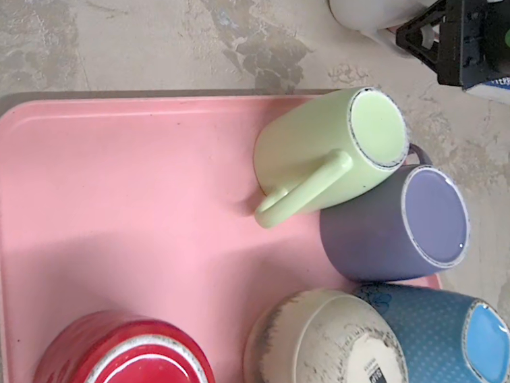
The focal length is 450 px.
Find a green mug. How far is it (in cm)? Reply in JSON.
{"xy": [332, 148], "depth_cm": 31.4}
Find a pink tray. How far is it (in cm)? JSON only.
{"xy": [125, 196], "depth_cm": 33.1}
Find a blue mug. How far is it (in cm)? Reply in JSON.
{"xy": [453, 336], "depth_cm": 30.2}
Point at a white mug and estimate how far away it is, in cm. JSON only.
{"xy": [323, 350], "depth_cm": 27.5}
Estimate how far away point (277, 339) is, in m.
0.295
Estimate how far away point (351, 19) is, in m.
0.473
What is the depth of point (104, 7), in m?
0.368
